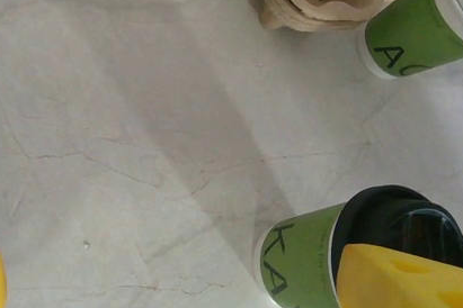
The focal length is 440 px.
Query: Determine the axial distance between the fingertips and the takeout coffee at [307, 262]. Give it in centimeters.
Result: 12.3 cm
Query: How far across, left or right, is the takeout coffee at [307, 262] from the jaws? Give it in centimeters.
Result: right: 8.1 cm
